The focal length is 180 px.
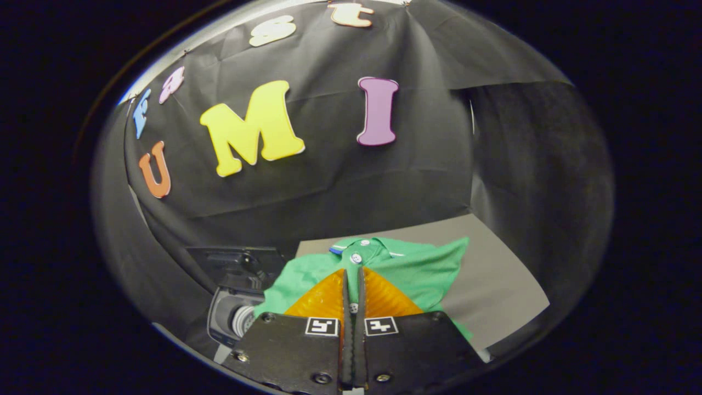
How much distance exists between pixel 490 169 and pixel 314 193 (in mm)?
665

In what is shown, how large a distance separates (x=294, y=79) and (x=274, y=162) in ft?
1.098

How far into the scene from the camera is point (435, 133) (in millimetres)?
538

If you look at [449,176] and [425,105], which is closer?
[425,105]

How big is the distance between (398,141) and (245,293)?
791mm

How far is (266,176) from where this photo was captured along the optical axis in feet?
1.854

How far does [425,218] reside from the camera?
709 millimetres

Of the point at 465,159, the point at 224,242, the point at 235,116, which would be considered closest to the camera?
the point at 235,116

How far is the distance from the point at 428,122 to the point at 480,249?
501mm

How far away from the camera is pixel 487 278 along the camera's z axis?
17.2 centimetres

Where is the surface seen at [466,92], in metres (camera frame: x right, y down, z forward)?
(0.405, -0.449, 0.425)

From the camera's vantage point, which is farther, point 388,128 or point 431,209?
point 431,209

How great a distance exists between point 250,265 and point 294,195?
34.1 cm

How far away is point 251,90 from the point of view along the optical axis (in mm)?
389

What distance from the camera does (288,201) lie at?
2.070 feet

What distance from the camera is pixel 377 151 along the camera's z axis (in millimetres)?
593

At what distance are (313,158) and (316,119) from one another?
15.2 cm

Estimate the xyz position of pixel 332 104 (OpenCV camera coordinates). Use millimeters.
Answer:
(-74, -346, 483)

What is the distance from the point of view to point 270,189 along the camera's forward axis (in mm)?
592

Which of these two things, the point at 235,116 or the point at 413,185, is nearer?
the point at 235,116

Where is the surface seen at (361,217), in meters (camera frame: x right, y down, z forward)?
(0.023, 0.085, 0.720)

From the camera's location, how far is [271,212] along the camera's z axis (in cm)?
63.9

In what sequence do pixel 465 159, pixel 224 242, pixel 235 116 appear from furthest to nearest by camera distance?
pixel 224 242 → pixel 465 159 → pixel 235 116
